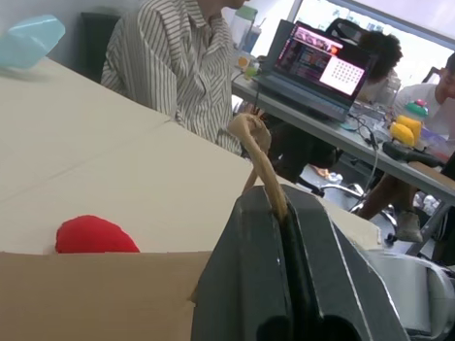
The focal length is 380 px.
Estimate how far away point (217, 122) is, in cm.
111.1
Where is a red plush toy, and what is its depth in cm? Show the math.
Position in the image: (85, 234)
Edges: (56, 234), (125, 233)
Span in pixels = √((125 - 56)² + (234 - 233)²) = 69 px
Actual span ≈ 6.0 cm
Depth = focal length × actual span / span in pixels = 380 × 6.0 / 69 = 33.0 cm
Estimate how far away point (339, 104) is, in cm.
132.6
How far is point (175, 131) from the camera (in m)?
0.795
